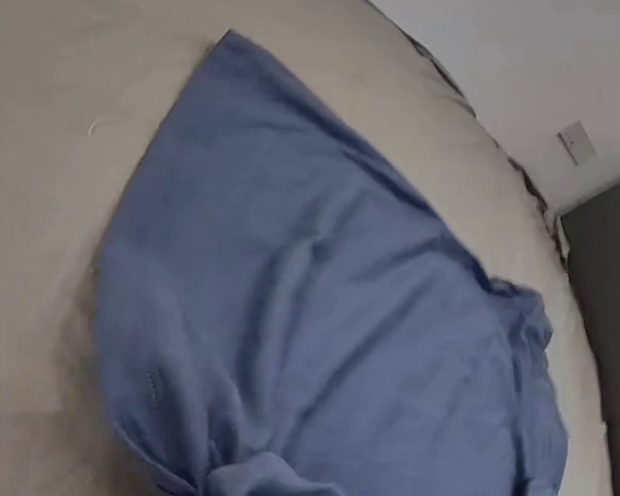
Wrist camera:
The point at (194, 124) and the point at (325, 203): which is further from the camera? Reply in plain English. That's the point at (325, 203).
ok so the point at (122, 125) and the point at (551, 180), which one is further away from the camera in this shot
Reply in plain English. The more distant is the point at (551, 180).
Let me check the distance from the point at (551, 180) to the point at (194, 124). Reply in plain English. Around 1567 millimetres, point to point.
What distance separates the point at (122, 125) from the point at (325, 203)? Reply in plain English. roughly 160 millimetres
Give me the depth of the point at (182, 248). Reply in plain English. I'd say 219 millimetres.
